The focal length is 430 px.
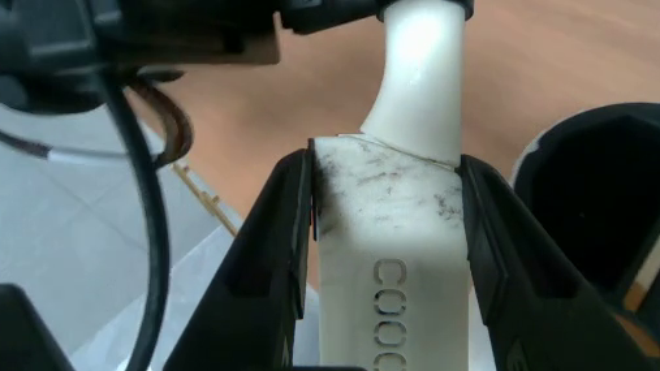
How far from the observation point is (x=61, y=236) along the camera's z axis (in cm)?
104.2

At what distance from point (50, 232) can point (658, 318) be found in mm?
1152

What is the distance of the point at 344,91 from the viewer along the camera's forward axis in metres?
0.532

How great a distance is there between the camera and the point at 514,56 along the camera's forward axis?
1.698 ft

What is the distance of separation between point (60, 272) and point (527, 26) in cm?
115.6

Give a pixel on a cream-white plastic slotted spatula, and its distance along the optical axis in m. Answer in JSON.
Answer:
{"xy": [422, 56], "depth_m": 0.120}

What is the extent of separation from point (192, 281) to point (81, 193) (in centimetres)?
45.3

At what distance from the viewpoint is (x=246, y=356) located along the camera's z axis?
0.072m

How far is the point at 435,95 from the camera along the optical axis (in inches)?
4.77

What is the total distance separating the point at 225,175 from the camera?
0.490m

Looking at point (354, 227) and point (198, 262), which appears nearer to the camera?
point (354, 227)

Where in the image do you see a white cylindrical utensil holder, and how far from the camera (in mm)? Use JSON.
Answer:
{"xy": [616, 180], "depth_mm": 196}

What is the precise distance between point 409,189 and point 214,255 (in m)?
1.362

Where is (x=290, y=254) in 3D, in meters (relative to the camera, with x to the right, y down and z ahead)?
(-0.008, 0.015, 0.094)

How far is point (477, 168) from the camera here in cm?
11.8

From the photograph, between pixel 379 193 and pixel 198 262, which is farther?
pixel 198 262

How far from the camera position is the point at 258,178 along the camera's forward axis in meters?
0.479

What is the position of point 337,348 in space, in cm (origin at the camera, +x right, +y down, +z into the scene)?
(0.2, 4.7, 12.4)

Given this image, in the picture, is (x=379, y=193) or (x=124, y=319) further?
(x=124, y=319)
